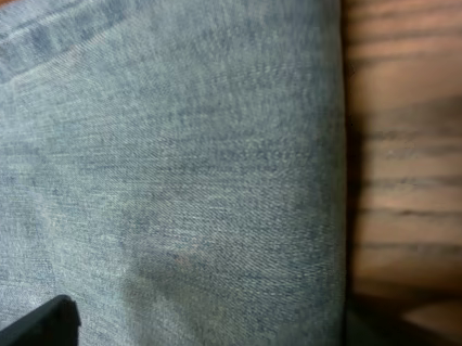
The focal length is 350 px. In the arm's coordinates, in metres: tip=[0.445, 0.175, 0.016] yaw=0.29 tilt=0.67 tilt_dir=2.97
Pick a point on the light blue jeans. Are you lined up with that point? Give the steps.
Light blue jeans: pixel (138, 151)
Spot straight below the gripper: (253, 281)
Offset right in the image ~ -0.032 m
Offset up in the image ~ 0.043 m
Image right, in the arm's axes = (cos(yaw), sin(yaw)) = (cos(0.29), sin(0.29)) = (0.958, 0.286)
Image up, in the arm's axes = (-sin(yaw), cos(yaw)) = (-0.286, 0.958)
Move = offset right * image right + offset up * image up = -0.032 * (0.958, 0.286) + 0.043 * (-0.286, 0.958) = (-0.043, 0.032) m
Goal = tip + move = (0.445, 0.175) + (-0.043, 0.032) = (0.402, 0.207) m
Length of the move = sqrt((-0.043)**2 + 0.032**2) = 0.054 m
Lined up (within 0.02 m)? 0.054 >= 0.02, so no
